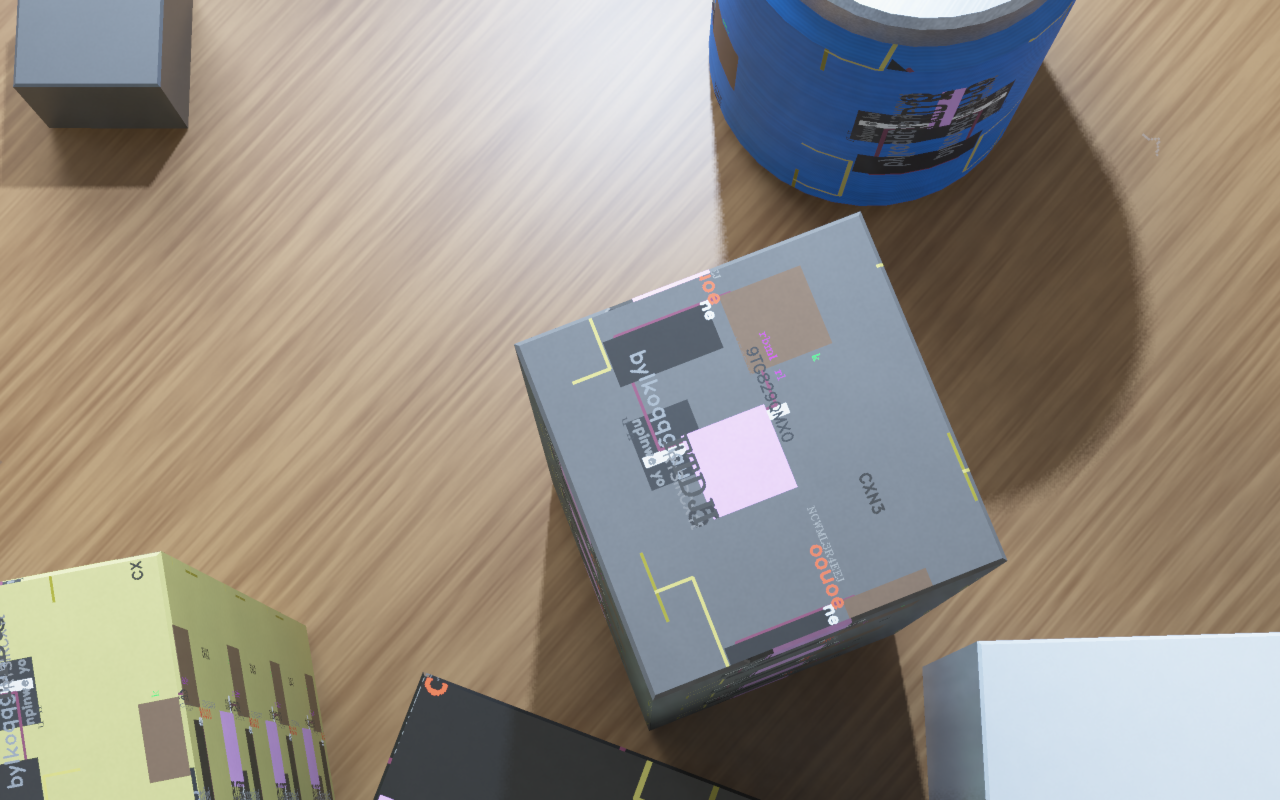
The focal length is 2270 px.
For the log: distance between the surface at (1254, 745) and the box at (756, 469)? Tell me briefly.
Approximately 0.150 metres.

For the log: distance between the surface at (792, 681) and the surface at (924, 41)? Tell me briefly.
Approximately 0.186 metres.

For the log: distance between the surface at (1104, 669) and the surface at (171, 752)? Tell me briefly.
Approximately 0.205 metres.

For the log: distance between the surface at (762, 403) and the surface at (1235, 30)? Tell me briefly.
Approximately 0.272 metres.

